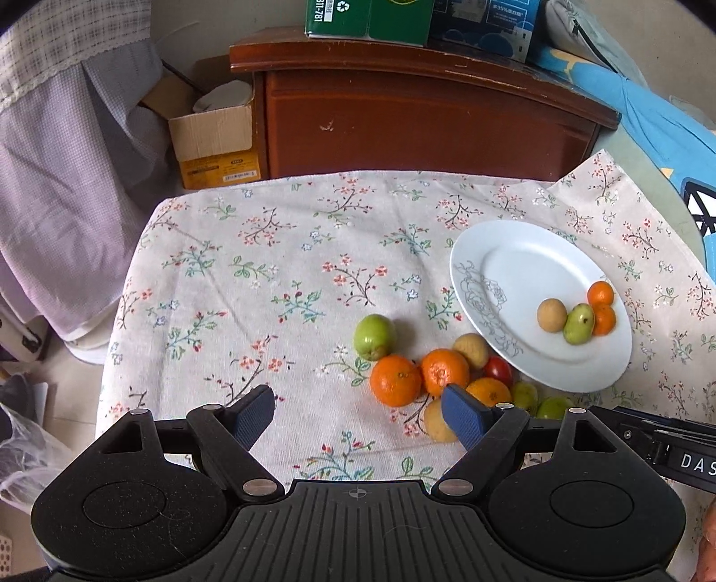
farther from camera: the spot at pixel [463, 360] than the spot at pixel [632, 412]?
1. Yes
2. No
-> 1
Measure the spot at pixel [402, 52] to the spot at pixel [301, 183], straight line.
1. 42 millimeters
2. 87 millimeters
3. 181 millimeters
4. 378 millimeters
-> 3
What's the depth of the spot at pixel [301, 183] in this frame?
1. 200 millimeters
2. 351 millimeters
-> 2
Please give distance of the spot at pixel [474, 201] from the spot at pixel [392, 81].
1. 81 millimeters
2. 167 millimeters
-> 2
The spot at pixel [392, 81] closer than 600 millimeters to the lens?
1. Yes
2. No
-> 1
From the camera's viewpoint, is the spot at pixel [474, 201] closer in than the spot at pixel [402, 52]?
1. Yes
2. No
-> 2
